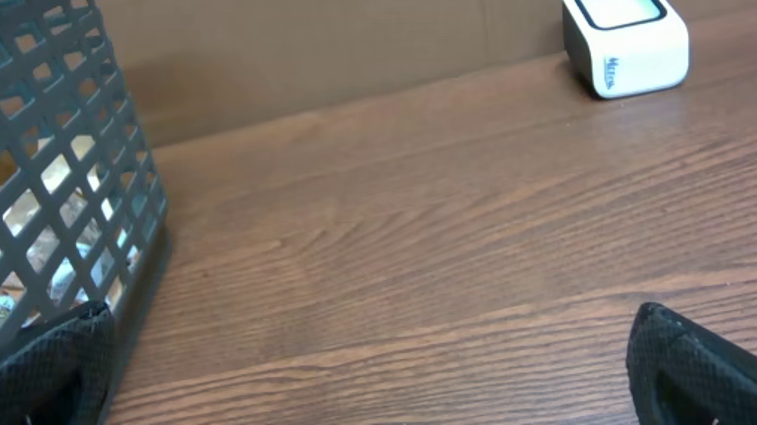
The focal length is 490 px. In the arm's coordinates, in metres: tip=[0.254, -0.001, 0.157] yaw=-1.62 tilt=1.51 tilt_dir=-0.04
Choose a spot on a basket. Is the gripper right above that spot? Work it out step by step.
Basket: pixel (26, 201)
Going straight down, the gripper lands: below the picture
Error right in the picture ≈ -0.190 m
Error up in the picture ≈ 0.144 m
Picture right, in the arm's axes = (cos(yaw), sin(yaw)) = (cos(-1.62), sin(-1.62)) = (-0.049, -0.999)
Picture up, in the arm's axes = (-sin(yaw), cos(yaw)) = (0.999, -0.049)
Move = error right · picture right + error up · picture up = -0.190 · (-0.049, -0.999) + 0.144 · (0.999, -0.049) = (0.153, 0.183) m
Goal = tip + move = (0.254, -0.001) + (0.153, 0.183) = (0.407, 0.182) m
Distance to move = √(0.153² + 0.183²) = 0.239 m
Lined up (within 0.02 m)? 0.239 ≥ 0.02, so no
